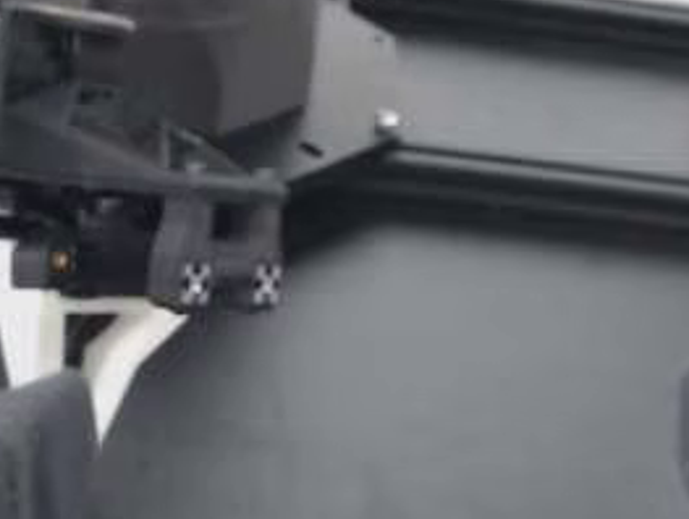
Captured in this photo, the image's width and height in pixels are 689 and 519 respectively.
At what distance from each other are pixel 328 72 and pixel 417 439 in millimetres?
202

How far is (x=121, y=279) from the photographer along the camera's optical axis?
45.9cm

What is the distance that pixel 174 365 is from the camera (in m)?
0.575

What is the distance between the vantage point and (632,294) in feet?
2.124

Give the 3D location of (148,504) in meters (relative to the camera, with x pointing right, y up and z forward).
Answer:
(-0.061, -0.076, 0.518)

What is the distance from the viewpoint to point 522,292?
2.097 ft

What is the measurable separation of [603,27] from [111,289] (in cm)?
42.9

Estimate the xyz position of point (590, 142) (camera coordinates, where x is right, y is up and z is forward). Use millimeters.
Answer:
(110, 52, 745)

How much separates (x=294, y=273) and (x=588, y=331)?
112mm

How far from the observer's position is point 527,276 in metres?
0.648

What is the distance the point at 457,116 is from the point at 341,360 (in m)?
0.191

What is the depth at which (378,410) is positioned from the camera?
22.45 inches

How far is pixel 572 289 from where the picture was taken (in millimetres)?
645

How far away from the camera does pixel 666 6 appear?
2.753 feet

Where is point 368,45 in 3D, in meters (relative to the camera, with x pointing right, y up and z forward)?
(0.010, 0.093, 0.731)

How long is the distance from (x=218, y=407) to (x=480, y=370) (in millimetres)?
98

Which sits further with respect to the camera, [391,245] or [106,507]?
[391,245]

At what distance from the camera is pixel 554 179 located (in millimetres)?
679

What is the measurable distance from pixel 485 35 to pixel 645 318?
0.750 ft
